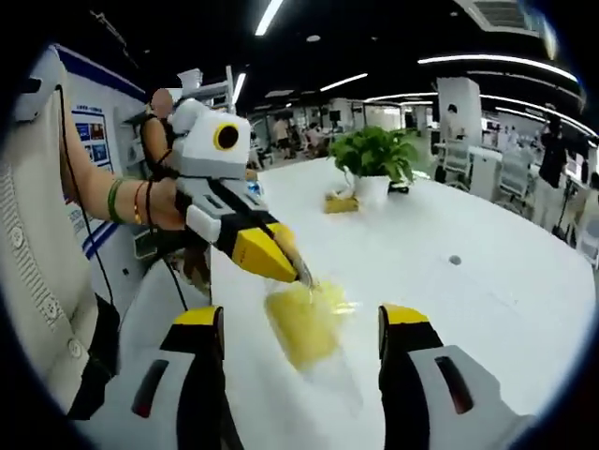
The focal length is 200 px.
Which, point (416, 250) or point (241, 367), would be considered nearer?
point (241, 367)

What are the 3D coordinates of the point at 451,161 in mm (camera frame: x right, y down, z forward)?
(2564, -1023, 2516)

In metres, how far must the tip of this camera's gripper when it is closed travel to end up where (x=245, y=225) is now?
0.08

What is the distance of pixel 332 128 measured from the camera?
18.520 ft

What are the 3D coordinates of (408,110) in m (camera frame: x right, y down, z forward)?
(3.210, -3.322, 4.542)

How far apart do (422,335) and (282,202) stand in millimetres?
932

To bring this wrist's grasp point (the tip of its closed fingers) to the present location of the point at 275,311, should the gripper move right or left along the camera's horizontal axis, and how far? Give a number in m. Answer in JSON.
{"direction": "left", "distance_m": 0.031}

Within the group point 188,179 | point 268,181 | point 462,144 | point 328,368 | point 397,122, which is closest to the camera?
point 188,179

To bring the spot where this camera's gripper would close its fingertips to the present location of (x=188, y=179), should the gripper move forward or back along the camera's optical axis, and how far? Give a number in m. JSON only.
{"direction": "forward", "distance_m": 0.032}

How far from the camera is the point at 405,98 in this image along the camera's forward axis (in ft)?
14.57

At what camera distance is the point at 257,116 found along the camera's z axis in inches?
213.33

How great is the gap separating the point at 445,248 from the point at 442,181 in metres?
3.34

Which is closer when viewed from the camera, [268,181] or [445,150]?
[268,181]

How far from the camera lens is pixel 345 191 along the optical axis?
764mm

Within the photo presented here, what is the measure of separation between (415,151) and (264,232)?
739 millimetres

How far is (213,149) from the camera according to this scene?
0.539 feet

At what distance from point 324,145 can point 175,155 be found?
598.2 cm

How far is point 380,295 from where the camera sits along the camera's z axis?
1.248ft

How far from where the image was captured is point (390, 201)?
796mm

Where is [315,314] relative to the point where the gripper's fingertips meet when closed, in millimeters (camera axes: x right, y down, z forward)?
(0, 13, 7)

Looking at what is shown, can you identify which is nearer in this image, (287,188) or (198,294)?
(198,294)

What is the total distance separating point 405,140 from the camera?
638mm

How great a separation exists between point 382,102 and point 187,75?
18.001 feet

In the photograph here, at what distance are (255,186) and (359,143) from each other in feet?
2.30

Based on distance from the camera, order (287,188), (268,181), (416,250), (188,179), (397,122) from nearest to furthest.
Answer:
(188,179)
(416,250)
(287,188)
(268,181)
(397,122)

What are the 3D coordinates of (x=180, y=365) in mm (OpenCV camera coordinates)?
(-45, 54, 49)

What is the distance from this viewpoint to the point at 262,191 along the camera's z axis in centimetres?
116.1
